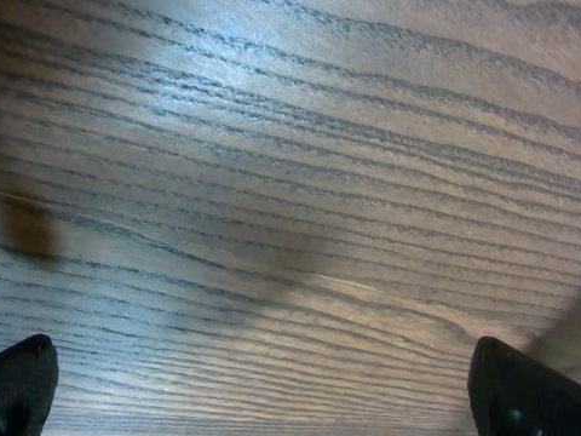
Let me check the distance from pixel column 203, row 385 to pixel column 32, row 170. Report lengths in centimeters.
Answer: Roughly 9.9 centimeters.
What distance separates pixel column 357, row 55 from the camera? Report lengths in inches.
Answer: That's 4.7 inches.
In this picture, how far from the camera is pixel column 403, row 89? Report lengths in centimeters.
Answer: About 12.9 centimeters.
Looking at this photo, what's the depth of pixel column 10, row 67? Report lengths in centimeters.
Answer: About 8.6 centimeters from the camera.
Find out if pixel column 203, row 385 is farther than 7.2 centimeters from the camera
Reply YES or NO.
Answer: YES
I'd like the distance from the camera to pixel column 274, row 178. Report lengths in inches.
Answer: Around 4.9 inches.
